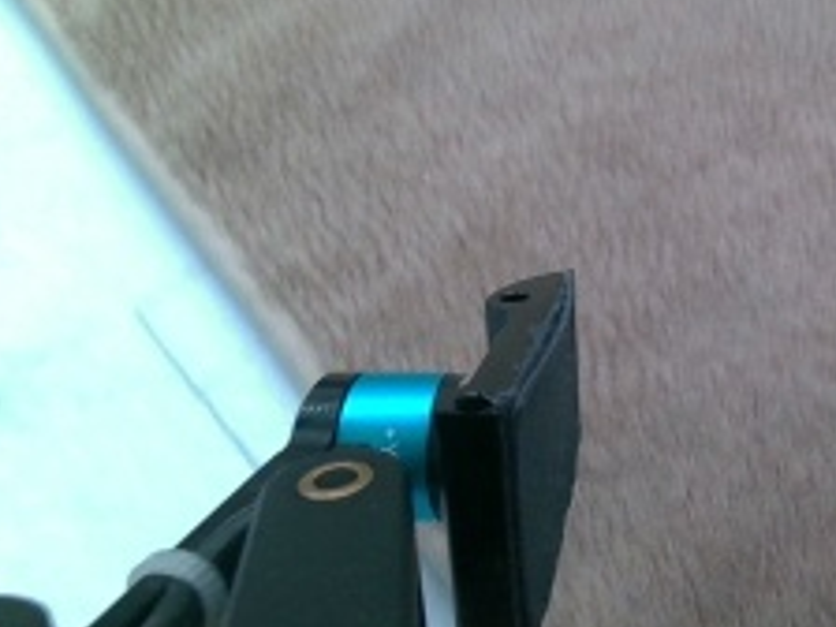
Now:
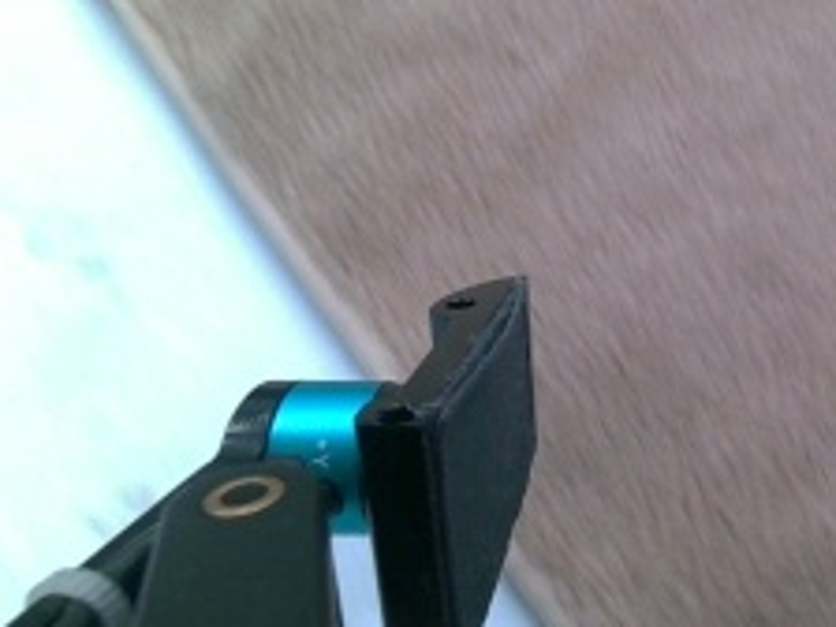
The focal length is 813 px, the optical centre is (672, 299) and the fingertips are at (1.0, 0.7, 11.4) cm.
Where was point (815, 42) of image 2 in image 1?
out of view
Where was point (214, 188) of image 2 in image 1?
[83, 115]
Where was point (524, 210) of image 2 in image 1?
[385, 115]
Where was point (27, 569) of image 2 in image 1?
out of view
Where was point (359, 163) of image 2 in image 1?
[222, 79]
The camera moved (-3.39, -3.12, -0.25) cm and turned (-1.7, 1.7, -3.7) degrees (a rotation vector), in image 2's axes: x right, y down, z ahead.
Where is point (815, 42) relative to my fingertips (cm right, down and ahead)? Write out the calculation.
Same point in image 1: out of view, so can't triangulate
Depth by eye: about 21.3 cm
Right of the camera = (x - centre x) * depth / focal length = (815 - 672) * 21.3 / 813 = 3.7 cm
Down from the camera = (y - centre y) * depth / focal length = (42 - 299) * 21.3 / 813 = -6.7 cm
From the fingertips = (right, down, depth) - fingertips = (3.7, -6.7, 21.3) - (1.0, 0.7, 11.4) = (2.7, -7.4, 9.9) cm
Between the fingers? no
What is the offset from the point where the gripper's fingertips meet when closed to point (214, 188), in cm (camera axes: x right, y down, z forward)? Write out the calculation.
Same point in image 1: (83, 115)
Lens distortion: small
Without the rotation = (83, 115) rotated by (1.7, -1.7, 3.7) degrees = (55, 45)
Parallax in x = 55 - 214 = -159 px
Pixels from centre = 55 - 672 = -617 px
Depth = (focal length * move right - pixels from centre * move ahead) / parallax = (813 * (-3.39) - (-617) * (-0.25)) / (-159) = (-2756.07 - 154.25) / (-159) = -2910.32 / (-159) = 18.3 cm
Right of the camera = (x - centre x) * depth / focal length = (214 - 672) * 18.3 / 813 = -10.3 cm
Down from the camera = (y - centre y) * depth / focal length = (188 - 299) * 18.3 / 813 = -2.5 cm
From the fingertips = (right, down, depth) - fingertips = (-10.3, -2.5, 18.3) - (1.0, 0.7, 11.4) = (-11.3, -3.2, 6.9) cm
Between the fingers? no
